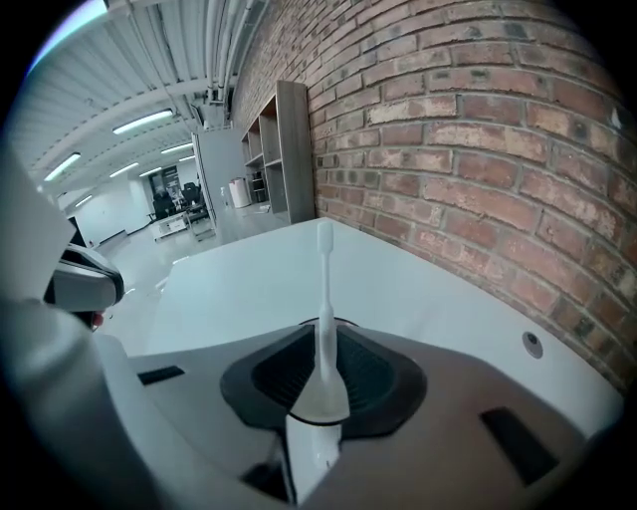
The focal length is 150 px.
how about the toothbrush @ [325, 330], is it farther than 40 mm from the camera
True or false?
true

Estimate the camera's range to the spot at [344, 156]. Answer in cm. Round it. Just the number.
43

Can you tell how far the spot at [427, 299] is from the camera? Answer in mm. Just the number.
238

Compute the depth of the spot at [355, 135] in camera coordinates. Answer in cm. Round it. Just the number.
37

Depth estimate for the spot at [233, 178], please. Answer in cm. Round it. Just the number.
132

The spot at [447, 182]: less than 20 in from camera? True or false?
true

